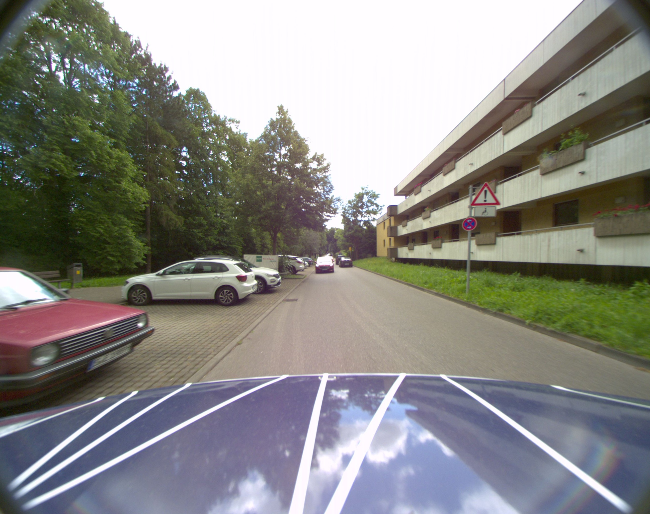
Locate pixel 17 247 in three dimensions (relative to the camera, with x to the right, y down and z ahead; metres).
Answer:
(-18.89, -0.77, 13.97)

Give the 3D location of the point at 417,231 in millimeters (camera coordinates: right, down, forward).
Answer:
(9103, -2826, 22675)

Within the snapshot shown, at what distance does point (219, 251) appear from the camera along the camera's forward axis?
2581cm

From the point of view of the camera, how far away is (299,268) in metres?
19.6

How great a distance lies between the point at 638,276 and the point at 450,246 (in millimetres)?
9234

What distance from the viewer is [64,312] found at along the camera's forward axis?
10.5 feet

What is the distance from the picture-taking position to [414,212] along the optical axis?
1075 inches

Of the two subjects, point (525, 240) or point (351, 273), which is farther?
point (351, 273)

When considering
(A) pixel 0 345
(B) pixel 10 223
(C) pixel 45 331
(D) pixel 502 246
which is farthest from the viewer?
(B) pixel 10 223

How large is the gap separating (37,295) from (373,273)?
61.2 feet

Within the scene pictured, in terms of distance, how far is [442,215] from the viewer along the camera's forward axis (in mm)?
17831

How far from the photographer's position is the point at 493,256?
1237cm

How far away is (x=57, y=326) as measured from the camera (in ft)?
8.96

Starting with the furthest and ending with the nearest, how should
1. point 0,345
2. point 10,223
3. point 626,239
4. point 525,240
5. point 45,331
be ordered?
point 10,223
point 525,240
point 626,239
point 45,331
point 0,345

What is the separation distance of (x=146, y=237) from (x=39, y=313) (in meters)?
21.3

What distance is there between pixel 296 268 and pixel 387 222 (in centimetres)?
1951

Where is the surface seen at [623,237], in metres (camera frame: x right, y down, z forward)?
(8.88, -0.67, 6.83)

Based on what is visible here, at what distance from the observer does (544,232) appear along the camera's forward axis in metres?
9.43

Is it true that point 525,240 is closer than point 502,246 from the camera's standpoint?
Yes

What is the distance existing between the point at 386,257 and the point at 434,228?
11706mm

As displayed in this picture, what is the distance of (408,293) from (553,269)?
726 centimetres

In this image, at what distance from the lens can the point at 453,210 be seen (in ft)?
53.2

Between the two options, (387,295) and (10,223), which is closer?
(387,295)
